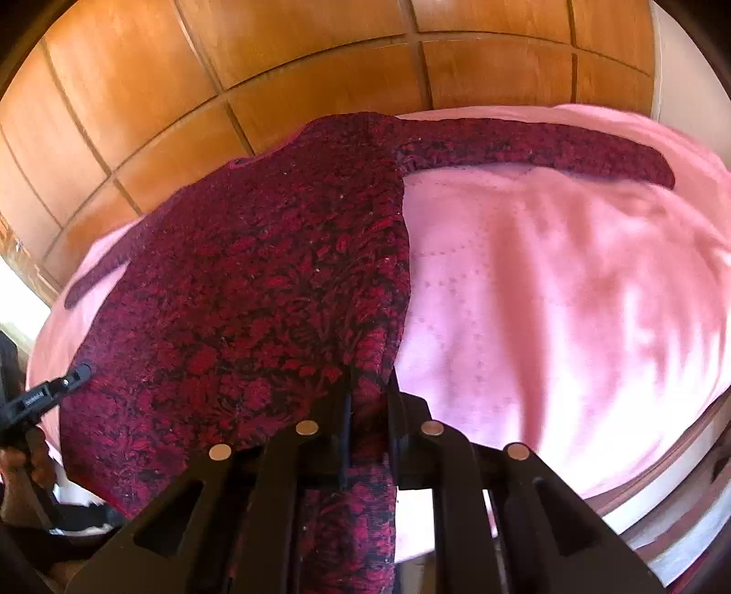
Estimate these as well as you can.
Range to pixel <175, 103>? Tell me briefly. Close to 386 mm.
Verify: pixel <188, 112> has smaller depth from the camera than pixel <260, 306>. nope
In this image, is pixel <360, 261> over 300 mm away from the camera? nope
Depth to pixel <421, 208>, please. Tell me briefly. Roughly 219 mm from the viewpoint.
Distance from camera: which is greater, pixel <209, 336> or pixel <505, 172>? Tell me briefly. I think pixel <505, 172>.
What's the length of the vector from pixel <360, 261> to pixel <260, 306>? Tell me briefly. roughly 74 mm
